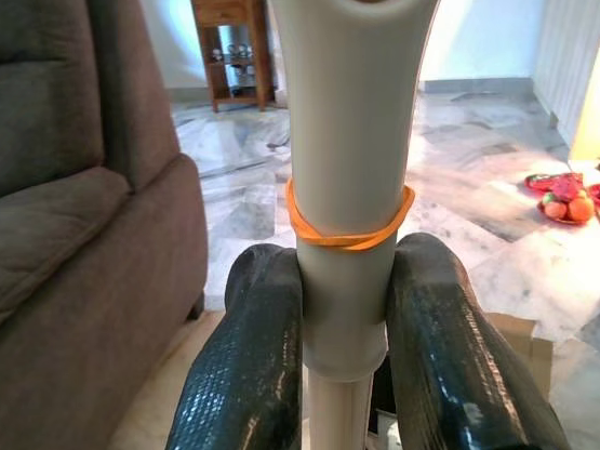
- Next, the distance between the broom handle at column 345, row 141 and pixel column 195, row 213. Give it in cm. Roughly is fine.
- About 100 cm
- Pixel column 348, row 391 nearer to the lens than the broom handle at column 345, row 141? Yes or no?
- No
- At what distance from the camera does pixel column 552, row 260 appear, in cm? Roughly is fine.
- About 128 cm
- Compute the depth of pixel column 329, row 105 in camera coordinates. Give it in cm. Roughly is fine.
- About 7 cm
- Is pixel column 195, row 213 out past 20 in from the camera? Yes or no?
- Yes
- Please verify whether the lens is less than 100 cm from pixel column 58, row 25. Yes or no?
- Yes
